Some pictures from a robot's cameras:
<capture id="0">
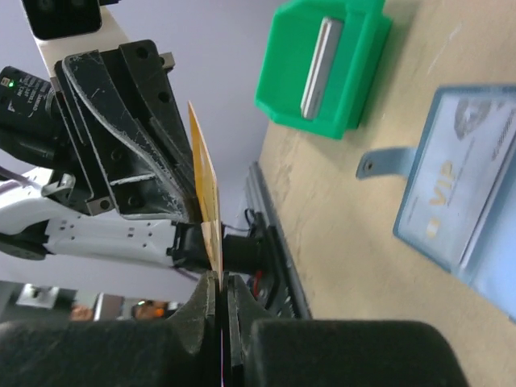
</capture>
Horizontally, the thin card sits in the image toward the right.
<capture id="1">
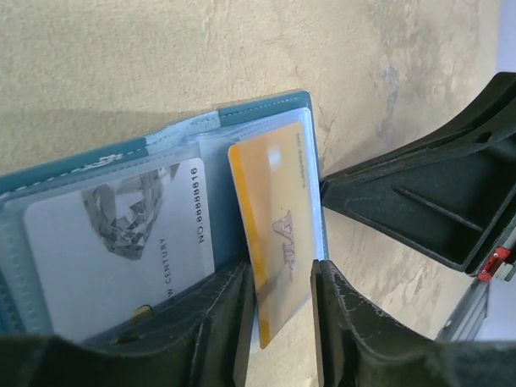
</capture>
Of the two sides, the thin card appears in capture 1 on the left.
